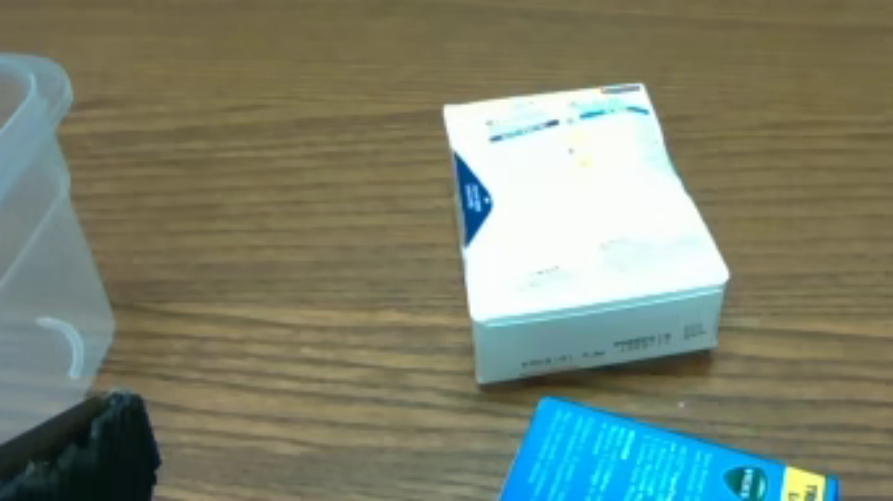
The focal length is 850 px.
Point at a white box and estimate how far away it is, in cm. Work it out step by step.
Pixel: (594, 267)
Edge pixels: (463, 245), (699, 215)
Size in pixels = √((699 - 463)² + (245 - 215)²) = 238 px
Physical size ≈ 7.7 cm
Distance from the camera = focal length · physical size / size in pixels = 850 · 7.7 / 238 = 27.5 cm
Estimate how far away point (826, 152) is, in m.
0.37
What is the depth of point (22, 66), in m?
0.23
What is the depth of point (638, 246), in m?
0.27
